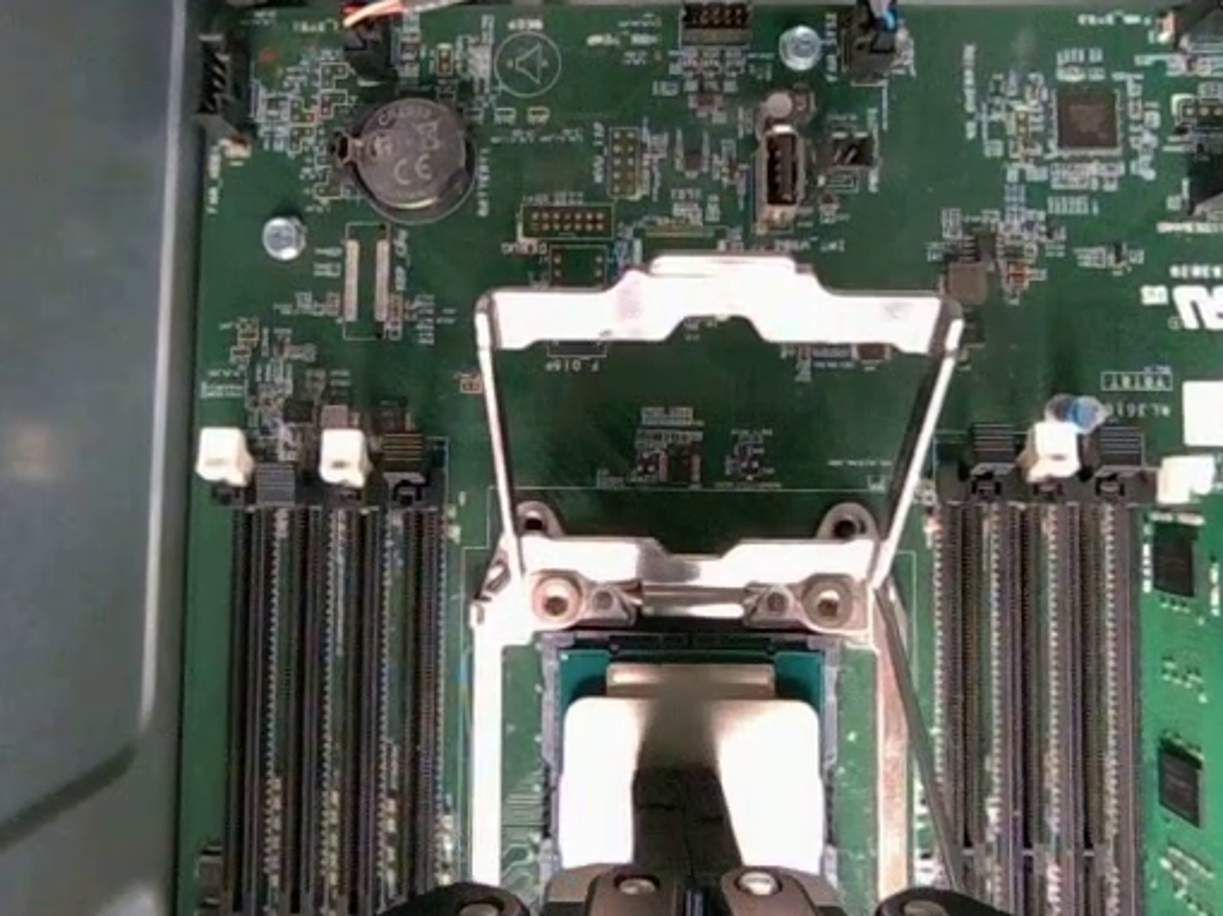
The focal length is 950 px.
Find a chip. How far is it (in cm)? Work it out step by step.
Pixel: (1082, 109)
Edge pixels: (1056, 119), (1118, 119)
Size in pixels = 1118 - 1056 = 62 px
Physical size ~ 1.1 cm
Distance = focal length * physical size / size in pixels = 950 * 1.1 / 62 = 16.9 cm
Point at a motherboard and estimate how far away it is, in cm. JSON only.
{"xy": [576, 293], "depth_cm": 11.7}
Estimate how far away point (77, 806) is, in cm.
14.2
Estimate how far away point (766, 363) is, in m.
0.171
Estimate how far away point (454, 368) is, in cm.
17.3
